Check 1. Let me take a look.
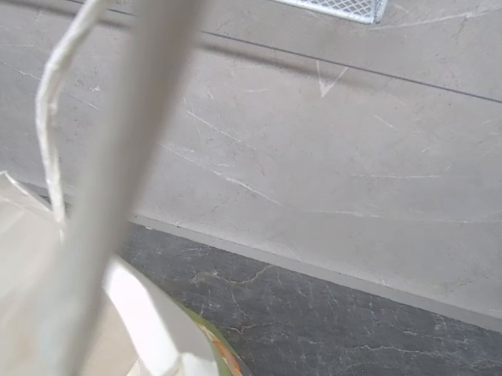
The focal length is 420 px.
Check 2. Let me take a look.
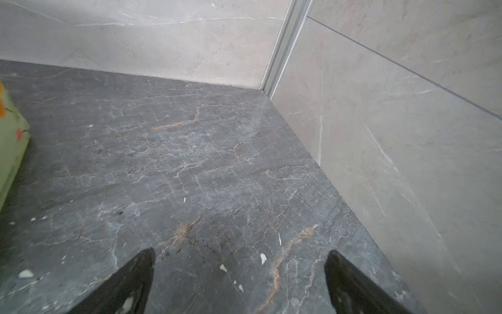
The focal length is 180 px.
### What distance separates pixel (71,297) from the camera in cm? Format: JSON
{"value_cm": 14.0}

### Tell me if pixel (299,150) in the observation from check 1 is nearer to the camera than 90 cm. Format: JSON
{"value": true}

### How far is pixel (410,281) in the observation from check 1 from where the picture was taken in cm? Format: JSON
{"value_cm": 53.7}

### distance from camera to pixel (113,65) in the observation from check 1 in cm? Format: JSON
{"value_cm": 47.6}

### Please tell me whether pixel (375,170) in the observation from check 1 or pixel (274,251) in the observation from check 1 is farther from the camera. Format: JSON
{"value": "pixel (274,251) in the observation from check 1"}

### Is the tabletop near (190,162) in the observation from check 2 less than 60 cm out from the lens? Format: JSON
{"value": true}

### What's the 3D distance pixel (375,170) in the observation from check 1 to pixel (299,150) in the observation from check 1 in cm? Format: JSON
{"value_cm": 8.6}

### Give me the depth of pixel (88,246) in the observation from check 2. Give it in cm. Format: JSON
{"value_cm": 16.4}

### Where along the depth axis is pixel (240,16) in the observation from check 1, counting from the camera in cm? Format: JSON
{"value_cm": 42.9}

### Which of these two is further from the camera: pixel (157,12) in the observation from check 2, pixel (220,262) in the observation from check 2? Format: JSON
{"value": "pixel (157,12) in the observation from check 2"}

